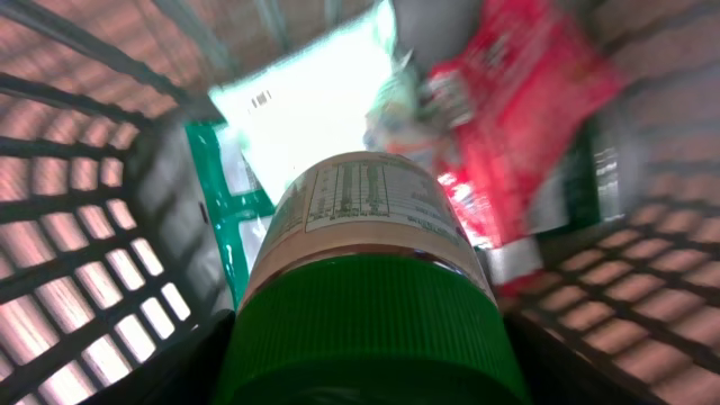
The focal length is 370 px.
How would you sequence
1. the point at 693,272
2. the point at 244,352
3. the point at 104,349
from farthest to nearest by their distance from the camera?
the point at 693,272 → the point at 104,349 → the point at 244,352

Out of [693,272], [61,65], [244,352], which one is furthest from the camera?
[693,272]

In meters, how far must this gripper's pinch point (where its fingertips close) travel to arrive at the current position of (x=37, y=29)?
0.147

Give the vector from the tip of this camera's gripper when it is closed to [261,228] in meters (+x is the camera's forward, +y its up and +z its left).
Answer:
(0.163, 0.015, 0.071)

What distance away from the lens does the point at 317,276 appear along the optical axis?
0.073 metres

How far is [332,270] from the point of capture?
7.3 centimetres

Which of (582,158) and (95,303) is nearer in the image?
(95,303)

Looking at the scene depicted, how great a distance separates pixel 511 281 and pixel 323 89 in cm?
17.5

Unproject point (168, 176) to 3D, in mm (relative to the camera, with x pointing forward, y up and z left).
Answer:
(257, 19, 138)

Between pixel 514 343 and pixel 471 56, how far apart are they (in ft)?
0.675

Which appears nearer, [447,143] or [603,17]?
[447,143]

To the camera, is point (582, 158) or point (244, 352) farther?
point (582, 158)

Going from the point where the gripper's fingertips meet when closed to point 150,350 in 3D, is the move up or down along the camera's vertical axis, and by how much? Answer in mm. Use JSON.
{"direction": "down", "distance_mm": 50}

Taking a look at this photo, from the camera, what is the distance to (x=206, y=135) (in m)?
0.250

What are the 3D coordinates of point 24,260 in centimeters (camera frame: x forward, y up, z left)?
(16.1, -2.6, 15.1)

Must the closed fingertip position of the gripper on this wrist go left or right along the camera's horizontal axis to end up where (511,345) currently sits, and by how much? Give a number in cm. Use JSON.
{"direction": "right", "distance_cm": 3.5}

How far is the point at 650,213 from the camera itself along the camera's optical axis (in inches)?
10.74

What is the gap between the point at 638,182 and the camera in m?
0.284

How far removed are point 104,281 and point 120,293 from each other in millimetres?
12

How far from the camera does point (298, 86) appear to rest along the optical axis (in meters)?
0.230

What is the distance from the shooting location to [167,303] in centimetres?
23.6

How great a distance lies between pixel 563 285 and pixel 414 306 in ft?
0.785

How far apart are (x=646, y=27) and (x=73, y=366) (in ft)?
1.240

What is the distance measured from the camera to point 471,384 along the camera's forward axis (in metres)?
0.062

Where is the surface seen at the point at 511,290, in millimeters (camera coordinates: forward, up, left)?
(250, -60, -102)

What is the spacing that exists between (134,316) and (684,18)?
0.369 meters

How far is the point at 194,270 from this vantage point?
265mm
